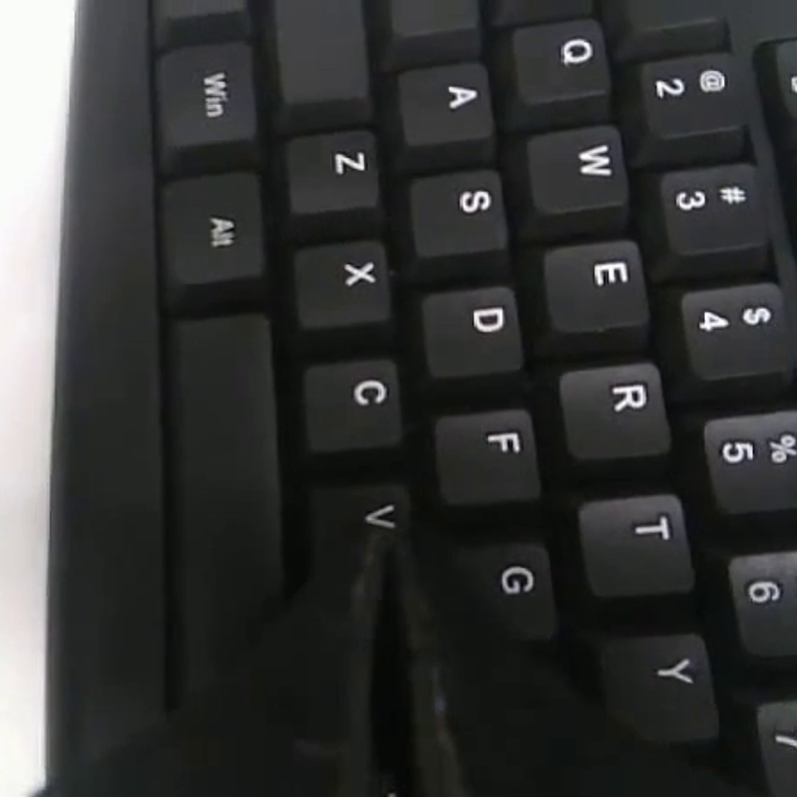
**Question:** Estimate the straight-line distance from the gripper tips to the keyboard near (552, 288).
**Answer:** 5.6 centimetres

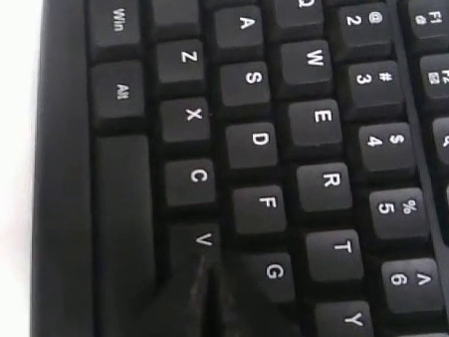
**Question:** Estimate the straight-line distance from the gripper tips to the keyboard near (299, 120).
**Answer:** 6.2 centimetres

